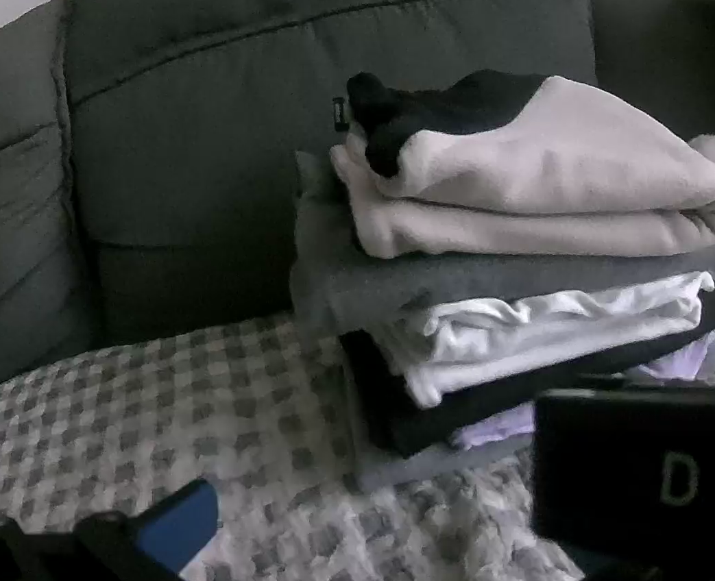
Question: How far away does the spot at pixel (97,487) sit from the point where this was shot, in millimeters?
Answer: approx. 313 mm

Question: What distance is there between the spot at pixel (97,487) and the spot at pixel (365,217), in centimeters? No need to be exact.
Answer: approx. 28 cm

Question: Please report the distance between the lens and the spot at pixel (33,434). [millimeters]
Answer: approx. 385 mm

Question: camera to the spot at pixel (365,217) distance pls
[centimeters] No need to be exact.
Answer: approx. 20 cm

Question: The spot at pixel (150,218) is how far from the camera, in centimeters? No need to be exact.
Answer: approx. 47 cm

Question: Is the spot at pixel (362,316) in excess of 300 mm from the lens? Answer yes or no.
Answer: no

